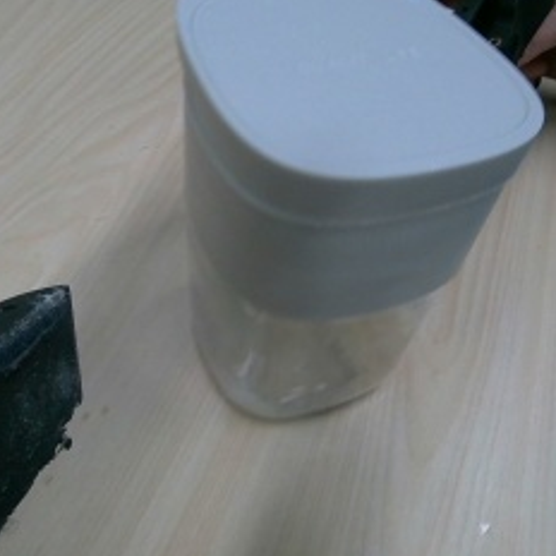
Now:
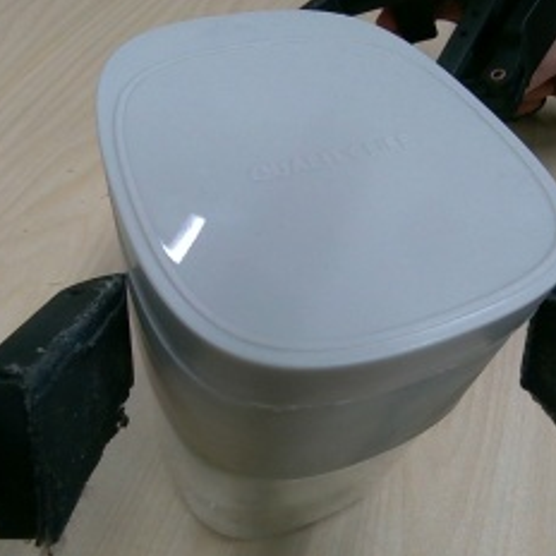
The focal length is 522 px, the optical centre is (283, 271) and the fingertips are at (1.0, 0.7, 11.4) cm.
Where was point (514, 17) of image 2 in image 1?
out of view
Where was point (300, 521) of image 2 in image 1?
[317, 403]
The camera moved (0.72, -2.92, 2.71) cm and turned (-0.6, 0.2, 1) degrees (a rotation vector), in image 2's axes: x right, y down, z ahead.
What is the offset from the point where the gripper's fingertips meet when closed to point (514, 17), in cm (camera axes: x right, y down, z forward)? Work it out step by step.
Match in image 1: out of view, so can't triangulate
Depth by eye: about 20.1 cm
Right of the camera: about 9.0 cm
Down from the camera: about -9.9 cm
Offset = (right, down, depth) - fingertips = (9.0, -9.9, 20.1) - (1.0, 0.7, 11.4) = (8.0, -10.6, 8.7) cm
If I closed now, would that point be between the fingertips? no
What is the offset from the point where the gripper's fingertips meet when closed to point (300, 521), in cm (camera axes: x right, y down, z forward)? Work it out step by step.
Match in image 1: (317, 403)
Lens distortion: small
With the camera's turn undone = (317, 403) rotated by (0.6, -0.2, -1) degrees = (317, 397)
Parallax in y = 397 - 521 = -124 px
Pixels from centre = 397 - 271 = 126 px
Depth = (focal length * move down - pixels from centre * move ahead) / parallax = (522 * (-2.92) - 126 * 2.71) / (-124) = (-1524.24 - 341.46) / (-124) = -1865.7 / (-124) = 15.0 cm
Right of the camera = (x - centre x) * depth / focal length = (300 - 283) * 15.0 / 522 = 0.5 cm
Down from the camera = (y - centre y) * depth / focal length = (521 - 271) * 15.0 / 522 = 7.2 cm
Offset = (right, down, depth) - fingertips = (0.5, 7.2, 15.0) - (1.0, 0.7, 11.4) = (-0.5, 6.5, 3.6) cm
If I closed now, would that point be between the fingertips? no
